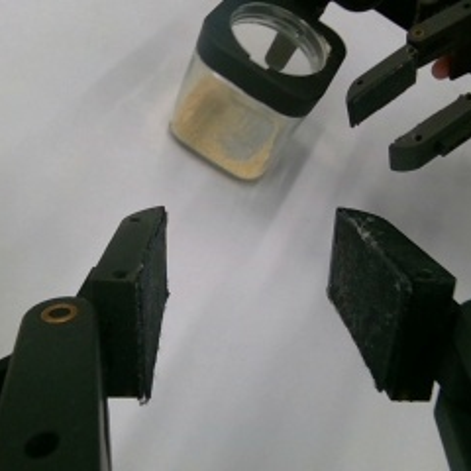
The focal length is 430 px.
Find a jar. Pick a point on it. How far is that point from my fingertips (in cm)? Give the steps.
Where the fingertips would meet: pixel (246, 243), depth ≈ 11.2 cm
Jar: pixel (254, 93), depth ≈ 22.1 cm
Ahead = object depth - fingertip depth = 22.1 - 11.2 = 10.9 cm
Right of the fingertips ≈ 1.4 cm
Down from the fingertips ≈ -7.6 cm
Total distance = sqrt(ahead^2 + right^2 + down^2) = sqrt(10.9^2 + 1.4^2 + (-7.6)^2) = 13.4 cm
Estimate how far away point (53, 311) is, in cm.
7.3
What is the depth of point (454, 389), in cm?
6.9
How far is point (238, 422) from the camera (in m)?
0.215
